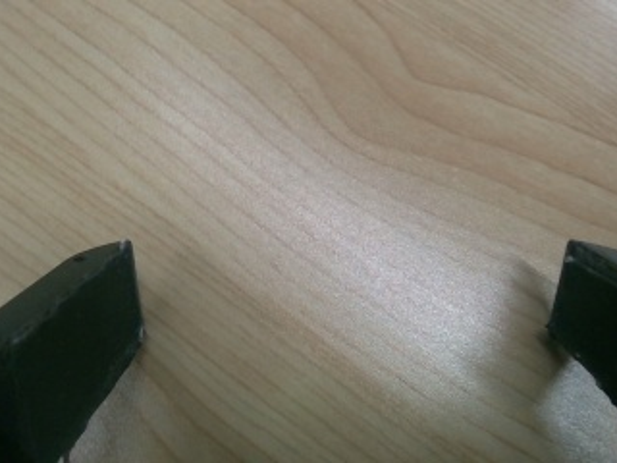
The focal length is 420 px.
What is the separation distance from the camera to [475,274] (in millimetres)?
100

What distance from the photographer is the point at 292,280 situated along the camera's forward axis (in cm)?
9.9

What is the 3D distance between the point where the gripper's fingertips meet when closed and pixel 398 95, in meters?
0.049

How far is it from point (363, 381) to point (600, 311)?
4.8 cm

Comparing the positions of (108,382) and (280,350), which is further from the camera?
(280,350)

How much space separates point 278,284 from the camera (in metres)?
0.099

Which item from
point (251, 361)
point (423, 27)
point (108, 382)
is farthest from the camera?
point (423, 27)

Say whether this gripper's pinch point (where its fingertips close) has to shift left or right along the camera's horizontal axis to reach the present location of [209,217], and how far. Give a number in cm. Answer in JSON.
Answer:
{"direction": "left", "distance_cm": 3.3}

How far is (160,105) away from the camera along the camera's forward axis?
114 mm

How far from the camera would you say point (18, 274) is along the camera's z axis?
0.100 m

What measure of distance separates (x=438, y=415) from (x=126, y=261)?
2.86 inches

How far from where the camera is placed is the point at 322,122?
0.112 meters

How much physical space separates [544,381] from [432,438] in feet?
0.093

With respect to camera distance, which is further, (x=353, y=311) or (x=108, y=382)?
(x=353, y=311)

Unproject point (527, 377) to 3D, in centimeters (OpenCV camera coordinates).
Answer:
(4.9, 3.2, 9.3)

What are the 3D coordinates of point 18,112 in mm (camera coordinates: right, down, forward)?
(-79, -32, 113)

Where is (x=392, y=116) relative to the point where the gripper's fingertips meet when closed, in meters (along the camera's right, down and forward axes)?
(0.014, -0.039, 0.000)

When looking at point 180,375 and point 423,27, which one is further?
point 423,27

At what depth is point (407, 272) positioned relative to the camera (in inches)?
3.94

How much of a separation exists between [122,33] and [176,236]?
0.215ft

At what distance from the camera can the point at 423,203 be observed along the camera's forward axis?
0.346ft

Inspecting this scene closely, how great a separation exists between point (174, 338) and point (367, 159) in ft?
0.211

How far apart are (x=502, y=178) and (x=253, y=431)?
3.37 inches

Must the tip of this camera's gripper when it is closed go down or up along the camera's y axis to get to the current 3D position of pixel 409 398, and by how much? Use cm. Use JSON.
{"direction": "down", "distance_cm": 2.8}

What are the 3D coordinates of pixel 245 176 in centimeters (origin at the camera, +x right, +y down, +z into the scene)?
(-1.6, -1.4, 10.7)

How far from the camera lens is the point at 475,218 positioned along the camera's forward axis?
0.104 meters

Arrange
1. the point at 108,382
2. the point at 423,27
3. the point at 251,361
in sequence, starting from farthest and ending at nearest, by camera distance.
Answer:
the point at 423,27 > the point at 251,361 > the point at 108,382
